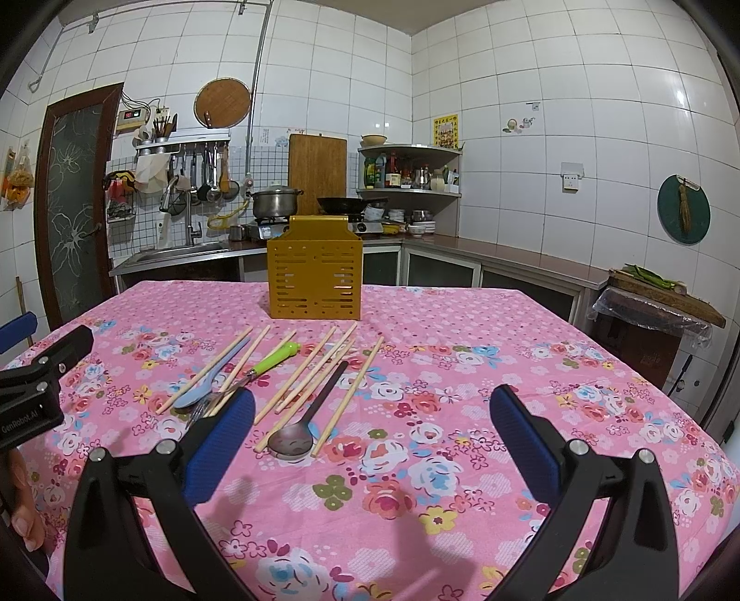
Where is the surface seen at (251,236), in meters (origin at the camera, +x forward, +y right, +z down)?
(1.415, -0.645, -0.365)

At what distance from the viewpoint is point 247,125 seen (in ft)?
4.60

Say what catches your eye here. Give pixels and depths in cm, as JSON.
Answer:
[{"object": "holder", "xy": [315, 278], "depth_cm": 44.5}]

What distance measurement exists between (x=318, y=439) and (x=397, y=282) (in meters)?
1.51

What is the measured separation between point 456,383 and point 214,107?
1.90 m

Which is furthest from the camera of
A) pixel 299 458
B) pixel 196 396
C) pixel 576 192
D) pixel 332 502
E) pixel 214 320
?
pixel 576 192

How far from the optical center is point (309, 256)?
0.43 m

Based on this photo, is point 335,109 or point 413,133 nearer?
point 335,109

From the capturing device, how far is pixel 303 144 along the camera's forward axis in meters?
1.65

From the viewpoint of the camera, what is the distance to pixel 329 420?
0.24m

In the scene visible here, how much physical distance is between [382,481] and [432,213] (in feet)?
7.02

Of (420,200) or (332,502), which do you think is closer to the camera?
(332,502)

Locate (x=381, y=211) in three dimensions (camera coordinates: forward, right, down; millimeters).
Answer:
(1989, 78, -663)

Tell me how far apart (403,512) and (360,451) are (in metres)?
0.07

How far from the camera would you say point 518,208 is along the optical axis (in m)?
1.53

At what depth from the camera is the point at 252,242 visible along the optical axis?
4.364ft

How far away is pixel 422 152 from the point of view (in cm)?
178.5

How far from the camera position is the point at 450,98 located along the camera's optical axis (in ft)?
5.58
